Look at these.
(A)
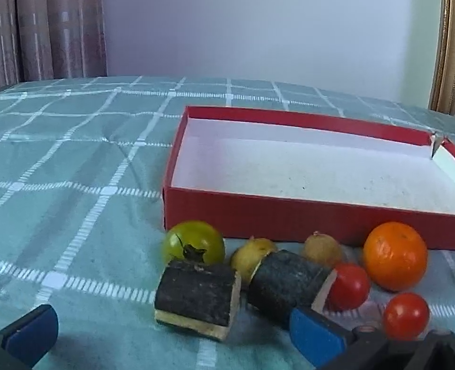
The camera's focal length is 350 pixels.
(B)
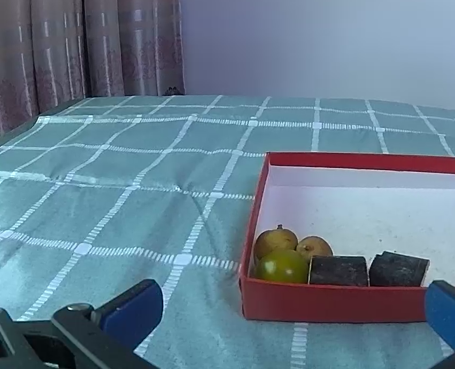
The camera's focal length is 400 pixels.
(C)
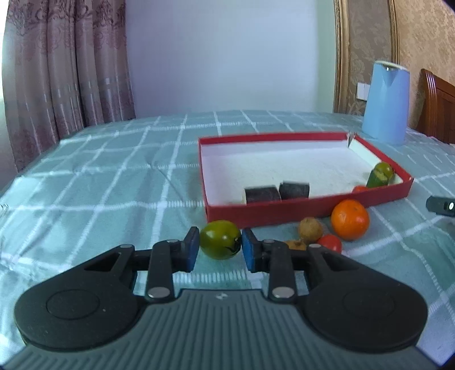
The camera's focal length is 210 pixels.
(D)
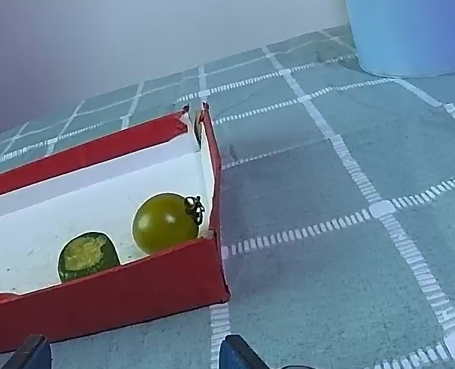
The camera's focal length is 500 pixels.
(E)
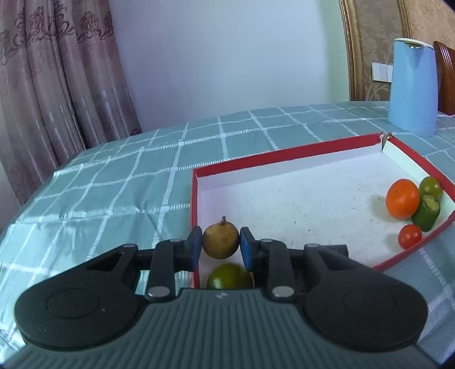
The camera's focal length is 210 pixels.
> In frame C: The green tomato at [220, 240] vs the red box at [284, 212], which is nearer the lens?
the green tomato
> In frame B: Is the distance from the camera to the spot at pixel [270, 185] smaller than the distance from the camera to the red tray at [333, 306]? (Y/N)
N
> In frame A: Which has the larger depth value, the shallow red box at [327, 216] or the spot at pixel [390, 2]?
the spot at pixel [390, 2]
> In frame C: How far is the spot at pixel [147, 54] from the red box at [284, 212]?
~49.4 inches
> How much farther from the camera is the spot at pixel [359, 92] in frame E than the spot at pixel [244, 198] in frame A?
22.2 inches
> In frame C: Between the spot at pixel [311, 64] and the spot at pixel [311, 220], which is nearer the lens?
the spot at pixel [311, 220]
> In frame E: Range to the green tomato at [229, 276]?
~5.1 inches
